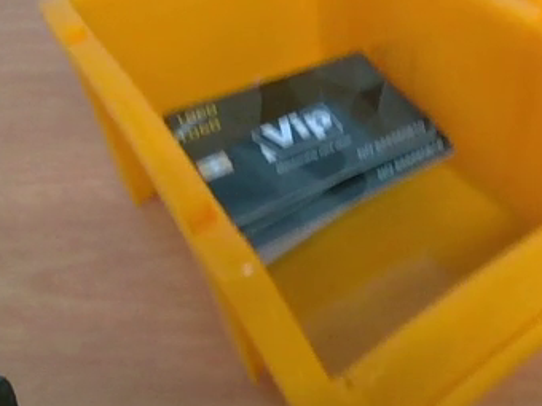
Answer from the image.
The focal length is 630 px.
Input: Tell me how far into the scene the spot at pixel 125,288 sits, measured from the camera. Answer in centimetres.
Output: 23 centimetres
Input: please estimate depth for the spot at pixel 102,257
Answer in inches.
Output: 9 inches
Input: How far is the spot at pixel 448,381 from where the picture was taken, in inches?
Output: 6 inches
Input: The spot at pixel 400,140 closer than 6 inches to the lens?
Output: no
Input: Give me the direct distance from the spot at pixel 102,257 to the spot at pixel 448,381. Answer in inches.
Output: 5 inches
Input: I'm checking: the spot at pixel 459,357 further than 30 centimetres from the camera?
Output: no
